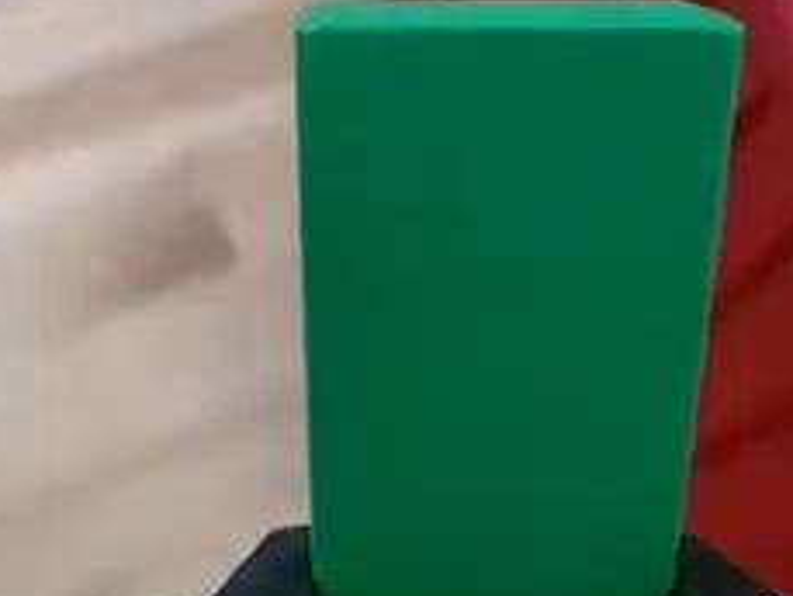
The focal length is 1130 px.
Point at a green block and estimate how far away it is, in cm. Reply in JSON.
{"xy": [510, 123], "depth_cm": 7.7}
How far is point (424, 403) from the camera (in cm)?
8.5
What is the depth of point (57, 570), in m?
0.34
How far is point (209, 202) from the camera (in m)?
0.39
